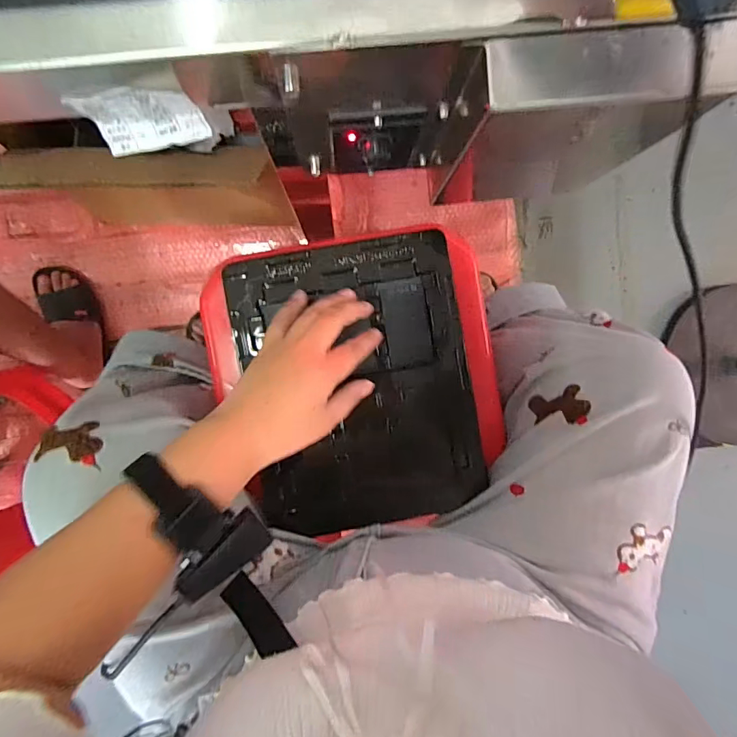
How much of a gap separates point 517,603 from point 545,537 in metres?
0.088

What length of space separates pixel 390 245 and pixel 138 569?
33.3 centimetres

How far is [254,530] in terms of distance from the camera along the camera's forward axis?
1.149ft

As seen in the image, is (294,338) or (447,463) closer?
(294,338)

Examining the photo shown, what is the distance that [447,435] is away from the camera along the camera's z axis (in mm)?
468

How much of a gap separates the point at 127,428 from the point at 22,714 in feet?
0.737

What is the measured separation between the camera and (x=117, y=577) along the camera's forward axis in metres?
0.275

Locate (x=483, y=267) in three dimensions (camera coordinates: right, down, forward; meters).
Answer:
(0.250, -0.220, 1.010)

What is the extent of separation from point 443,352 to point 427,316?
39 millimetres

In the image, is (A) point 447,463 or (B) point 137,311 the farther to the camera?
(B) point 137,311

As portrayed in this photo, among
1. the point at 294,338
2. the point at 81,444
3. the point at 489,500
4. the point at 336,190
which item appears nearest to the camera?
the point at 294,338

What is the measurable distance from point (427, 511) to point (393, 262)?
247 millimetres

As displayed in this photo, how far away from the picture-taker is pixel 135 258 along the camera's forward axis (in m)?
0.945

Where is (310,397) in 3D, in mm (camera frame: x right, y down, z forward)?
(-43, 21, 346)

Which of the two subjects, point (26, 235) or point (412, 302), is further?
point (26, 235)

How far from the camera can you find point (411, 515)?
46.8cm

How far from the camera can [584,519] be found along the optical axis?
41.7 centimetres

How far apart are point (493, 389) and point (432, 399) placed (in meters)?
0.087

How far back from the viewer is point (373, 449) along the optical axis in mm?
471

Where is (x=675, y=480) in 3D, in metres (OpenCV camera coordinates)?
(0.277, 0.101, 0.431)

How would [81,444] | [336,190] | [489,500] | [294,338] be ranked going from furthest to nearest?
[336,190], [489,500], [81,444], [294,338]

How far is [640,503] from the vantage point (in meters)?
0.418

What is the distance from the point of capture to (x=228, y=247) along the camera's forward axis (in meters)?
0.962
